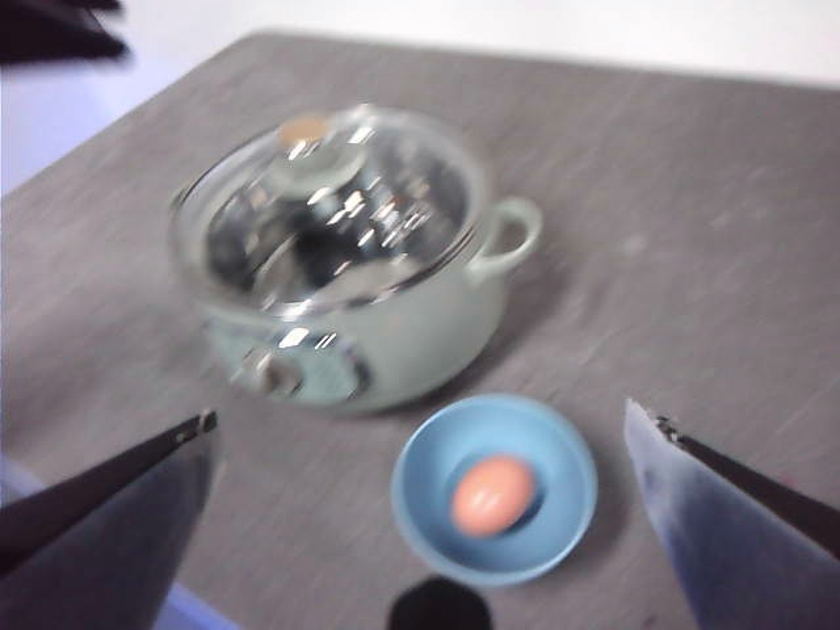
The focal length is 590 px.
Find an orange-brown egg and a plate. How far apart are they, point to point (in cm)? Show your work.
Orange-brown egg: at (492, 496), depth ≈ 37.2 cm
Plate: at (433, 519), depth ≈ 38.3 cm
Difference in the image plane ≈ 4.1 cm
Depth difference = 38.3 - 37.2 = 1.1 cm
Total distance = √(difference in the image plane² + depth difference²) = √(4.1² + 1.1²) = 4.2 cm
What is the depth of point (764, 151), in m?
0.609
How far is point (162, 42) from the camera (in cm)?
109.4
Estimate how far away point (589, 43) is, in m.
0.781
